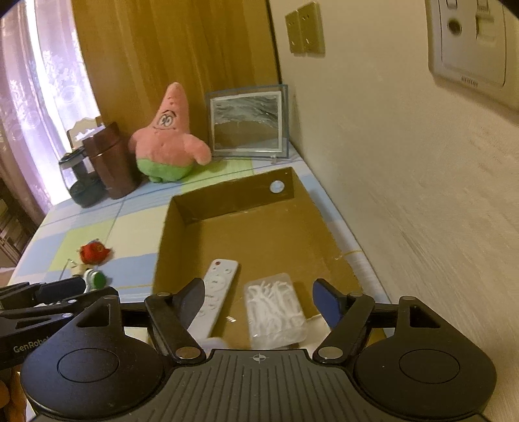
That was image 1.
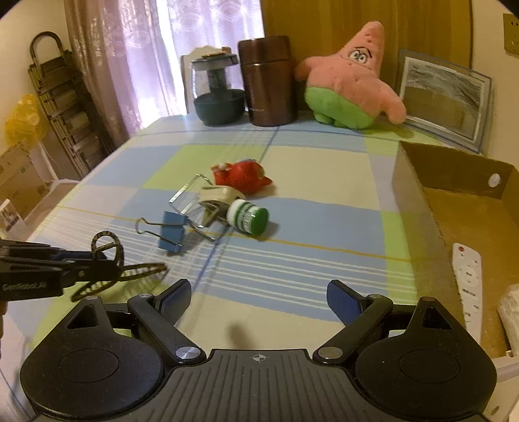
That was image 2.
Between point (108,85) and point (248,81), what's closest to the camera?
Point (248,81)

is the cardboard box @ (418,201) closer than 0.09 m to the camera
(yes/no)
No

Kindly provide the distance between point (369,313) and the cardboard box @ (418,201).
0.157 m

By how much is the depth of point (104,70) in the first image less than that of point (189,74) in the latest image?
0.680 m

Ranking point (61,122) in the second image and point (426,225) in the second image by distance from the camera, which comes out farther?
Point (61,122) in the second image

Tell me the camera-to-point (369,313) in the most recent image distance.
0.076 m

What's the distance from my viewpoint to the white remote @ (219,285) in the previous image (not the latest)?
0.303 m

